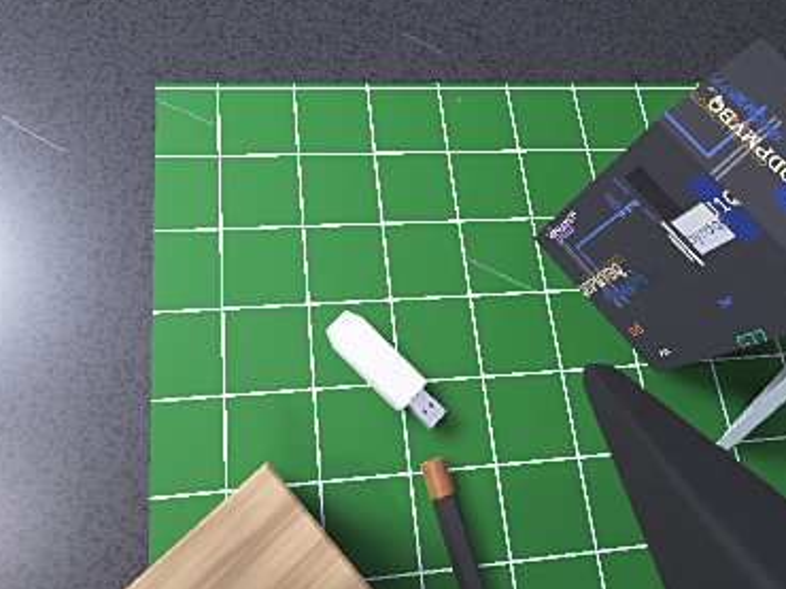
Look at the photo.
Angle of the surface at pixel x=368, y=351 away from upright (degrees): 89
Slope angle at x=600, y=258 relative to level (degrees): 90
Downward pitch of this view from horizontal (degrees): 70
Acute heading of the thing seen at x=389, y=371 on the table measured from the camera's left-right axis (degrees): 43
